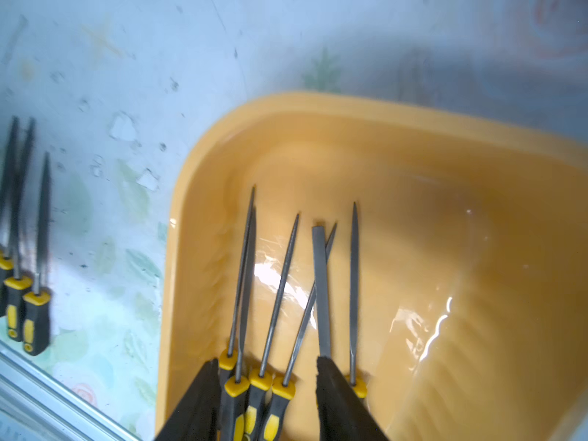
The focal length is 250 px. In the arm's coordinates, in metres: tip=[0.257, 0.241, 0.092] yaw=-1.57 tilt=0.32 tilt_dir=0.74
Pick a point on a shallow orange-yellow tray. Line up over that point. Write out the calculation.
Shallow orange-yellow tray: pixel (484, 201)
Where the gripper would land: (287, 282)
Gap right in the picture ≈ 0.102 m
Gap up in the picture ≈ 0.055 m
Picture right, in the arm's axes = (cos(yaw), sin(yaw)) = (cos(-1.57), sin(-1.57)) = (0.001, -1.000)
Picture up, in the arm's axes = (-sin(yaw), cos(yaw)) = (1.000, 0.001)
Move = gap right × picture right + gap up × picture up = 0.102 × (0.001, -1.000) + 0.055 × (1.000, 0.001) = (0.055, -0.102) m
New position = tip + move = (0.257, 0.241) + (0.055, -0.102) = (0.312, 0.139) m
Distance to move = √(0.055² + (-0.102)²) = 0.116 m
Lined up to begin with (within 0.02 m)? 0.116 ≥ 0.02, so no
